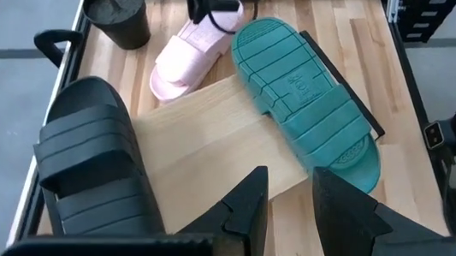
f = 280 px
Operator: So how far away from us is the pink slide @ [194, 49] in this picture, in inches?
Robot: approximately 22.1 in
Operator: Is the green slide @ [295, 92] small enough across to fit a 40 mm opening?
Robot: nope
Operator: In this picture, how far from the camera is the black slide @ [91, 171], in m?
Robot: approximately 0.300 m
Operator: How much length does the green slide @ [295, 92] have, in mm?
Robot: approximately 284 mm
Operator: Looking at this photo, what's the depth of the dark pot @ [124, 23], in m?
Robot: approximately 0.551 m
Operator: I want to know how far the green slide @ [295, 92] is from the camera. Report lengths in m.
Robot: approximately 0.359 m
